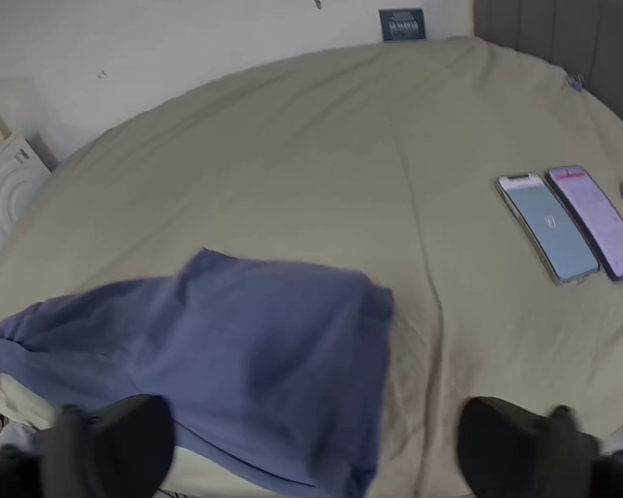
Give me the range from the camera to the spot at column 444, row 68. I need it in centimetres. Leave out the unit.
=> 49.8
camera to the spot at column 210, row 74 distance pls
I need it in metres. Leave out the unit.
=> 0.972
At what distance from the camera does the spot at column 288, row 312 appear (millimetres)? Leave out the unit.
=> 216
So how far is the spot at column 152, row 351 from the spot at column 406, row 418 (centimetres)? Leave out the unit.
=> 23.2
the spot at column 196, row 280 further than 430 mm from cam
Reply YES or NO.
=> NO
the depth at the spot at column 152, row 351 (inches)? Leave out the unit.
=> 8.8
